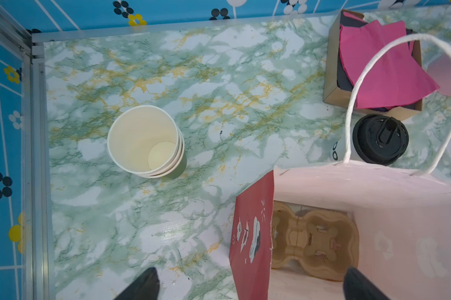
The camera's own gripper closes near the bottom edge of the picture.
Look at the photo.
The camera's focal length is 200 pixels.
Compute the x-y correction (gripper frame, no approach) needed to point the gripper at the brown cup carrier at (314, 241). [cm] Right by 12.4 centimetres / down by 20.4 centimetres
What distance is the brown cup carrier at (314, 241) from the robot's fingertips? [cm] Approx. 31.8 centimetres
